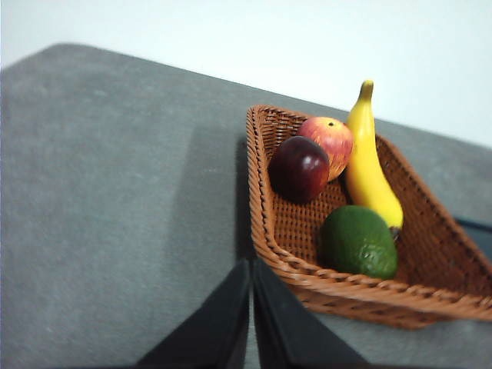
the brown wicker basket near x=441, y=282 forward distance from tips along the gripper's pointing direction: 142 millimetres
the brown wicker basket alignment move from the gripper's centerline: Right: 158 millimetres and down: 108 millimetres
